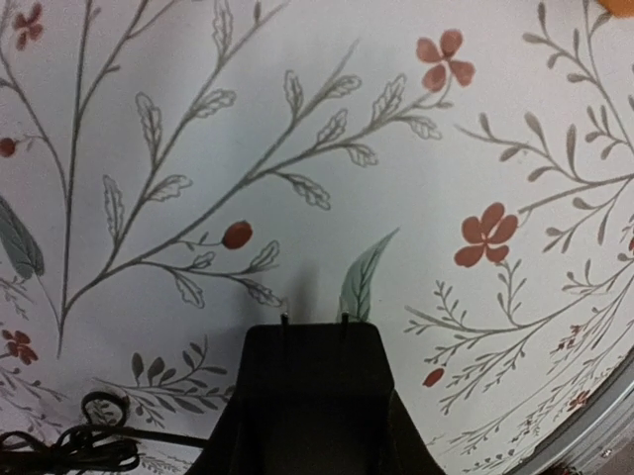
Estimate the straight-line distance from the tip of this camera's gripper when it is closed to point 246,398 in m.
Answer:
0.030

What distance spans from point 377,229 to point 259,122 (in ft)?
0.120

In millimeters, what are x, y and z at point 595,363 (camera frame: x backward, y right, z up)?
(-111, 131, -61)

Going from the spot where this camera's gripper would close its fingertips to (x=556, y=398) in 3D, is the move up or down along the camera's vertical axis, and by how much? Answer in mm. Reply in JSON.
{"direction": "down", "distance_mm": 25}

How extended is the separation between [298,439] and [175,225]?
0.202 feet

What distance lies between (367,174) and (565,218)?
63 mm

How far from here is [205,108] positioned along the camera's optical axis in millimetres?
66

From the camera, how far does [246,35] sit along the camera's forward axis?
6.1cm

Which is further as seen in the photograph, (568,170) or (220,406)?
(220,406)

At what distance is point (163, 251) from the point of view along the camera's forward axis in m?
0.078

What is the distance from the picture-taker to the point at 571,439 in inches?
5.56

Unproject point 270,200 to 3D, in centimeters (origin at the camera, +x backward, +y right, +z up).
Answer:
(-7.5, -1.0, 0.7)

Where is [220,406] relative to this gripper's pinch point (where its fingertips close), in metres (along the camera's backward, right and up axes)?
(-0.007, -0.032, -0.005)

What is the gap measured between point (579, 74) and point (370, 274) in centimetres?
8.1

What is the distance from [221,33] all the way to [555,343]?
0.145 metres

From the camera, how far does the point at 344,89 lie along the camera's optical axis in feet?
0.218

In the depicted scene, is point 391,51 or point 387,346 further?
point 387,346

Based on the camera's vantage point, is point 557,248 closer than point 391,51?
No

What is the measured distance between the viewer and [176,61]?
2.44 inches

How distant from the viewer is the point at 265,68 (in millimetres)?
64

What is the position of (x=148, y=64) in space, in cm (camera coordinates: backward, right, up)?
(-6.1, -3.6, 3.7)

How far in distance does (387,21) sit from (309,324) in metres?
0.076

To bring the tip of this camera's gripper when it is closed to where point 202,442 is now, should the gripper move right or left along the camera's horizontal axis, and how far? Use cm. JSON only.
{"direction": "left", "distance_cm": 2.6}

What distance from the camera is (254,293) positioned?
84 mm

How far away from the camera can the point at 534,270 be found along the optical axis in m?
0.087
